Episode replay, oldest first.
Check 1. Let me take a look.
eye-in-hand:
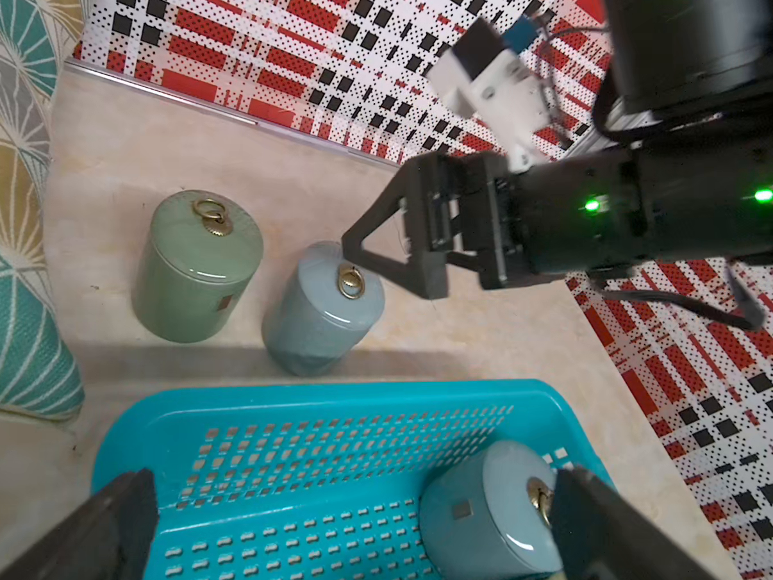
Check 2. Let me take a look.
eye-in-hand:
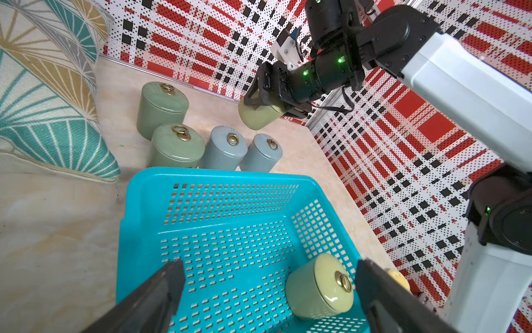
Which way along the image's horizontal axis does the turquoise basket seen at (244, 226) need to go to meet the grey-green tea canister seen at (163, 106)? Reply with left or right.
Left
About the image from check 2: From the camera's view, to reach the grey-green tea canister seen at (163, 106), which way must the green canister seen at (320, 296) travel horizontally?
Left
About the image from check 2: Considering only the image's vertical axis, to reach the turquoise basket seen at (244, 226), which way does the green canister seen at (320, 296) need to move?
Up
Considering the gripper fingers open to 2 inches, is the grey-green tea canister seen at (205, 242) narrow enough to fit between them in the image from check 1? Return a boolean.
False
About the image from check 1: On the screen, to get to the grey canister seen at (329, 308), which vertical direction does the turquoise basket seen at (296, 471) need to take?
Up
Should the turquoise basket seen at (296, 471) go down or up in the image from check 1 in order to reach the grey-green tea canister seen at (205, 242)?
Up
